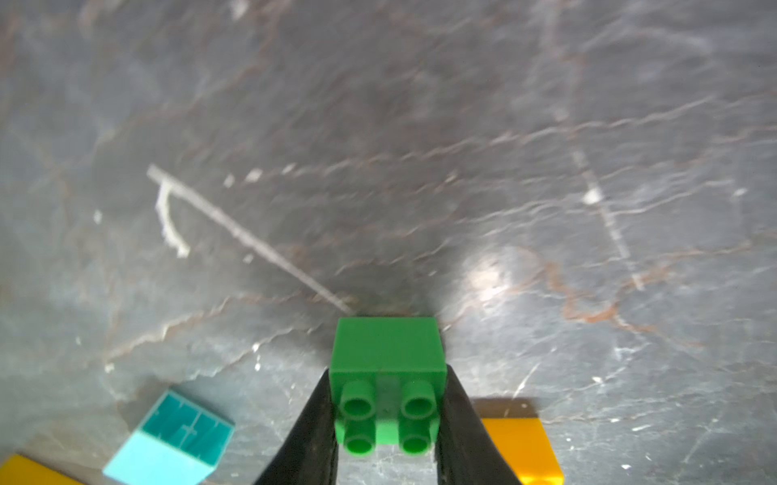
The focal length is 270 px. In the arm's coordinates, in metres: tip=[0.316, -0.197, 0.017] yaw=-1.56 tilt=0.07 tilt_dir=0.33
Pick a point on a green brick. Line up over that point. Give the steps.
Green brick: pixel (387, 361)
Spot straight below the gripper: (388, 385)
Gap right in the picture ≈ 0.000 m
Gap up in the picture ≈ 0.024 m
Picture right, in the arm's axes = (cos(yaw), sin(yaw)) = (cos(-1.56), sin(-1.56)) = (0.011, -1.000)
Picture up, in the arm's axes = (-sin(yaw), cos(yaw)) = (1.000, 0.011)
Move = gap right × picture right + gap up × picture up = 0.000 × (0.011, -1.000) + 0.024 × (1.000, 0.011) = (0.024, 0.000) m
Goal = tip + move = (0.316, -0.197) + (0.024, 0.000) = (0.340, -0.197) m
Distance to move = √(0.024² + 0.000²) = 0.024 m
Already lined up (within 0.02 m)? 0.024 ≥ 0.02, so no
